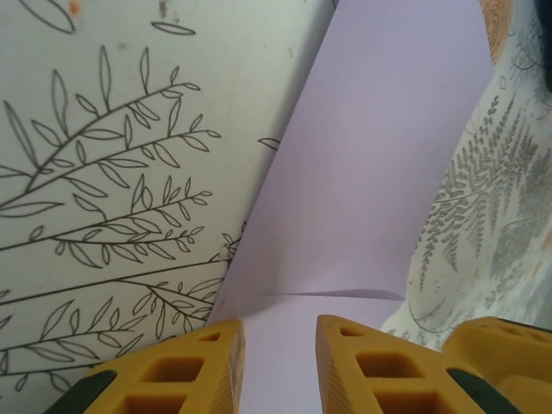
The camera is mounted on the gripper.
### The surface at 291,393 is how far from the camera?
0.122 m

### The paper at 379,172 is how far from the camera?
0.114 m

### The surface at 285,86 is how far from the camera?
0.079 m

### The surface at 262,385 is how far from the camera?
0.110 m

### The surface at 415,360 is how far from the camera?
0.066 m

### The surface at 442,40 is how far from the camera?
0.114 m

